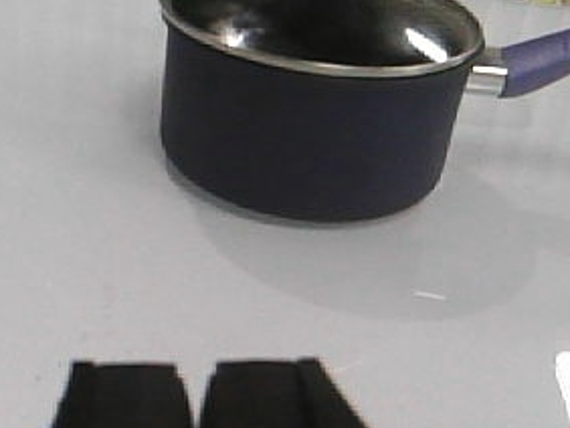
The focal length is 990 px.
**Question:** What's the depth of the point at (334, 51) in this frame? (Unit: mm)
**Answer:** The point at (334, 51) sits about 483 mm away.

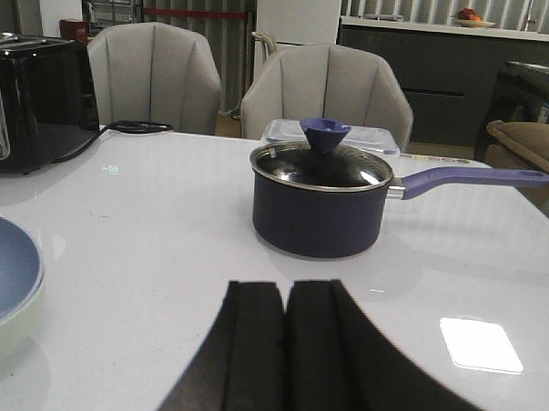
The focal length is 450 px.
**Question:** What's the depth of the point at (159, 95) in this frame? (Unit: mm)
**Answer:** The point at (159, 95) sits about 1533 mm away.

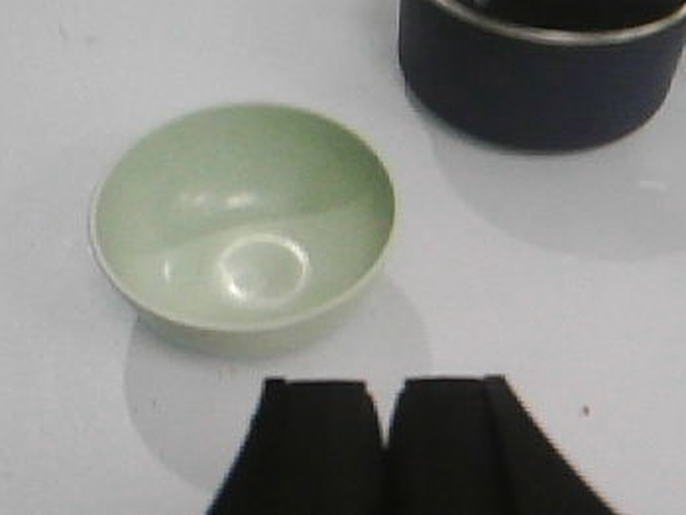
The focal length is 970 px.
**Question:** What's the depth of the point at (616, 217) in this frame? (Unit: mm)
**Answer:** The point at (616, 217) sits about 500 mm away.

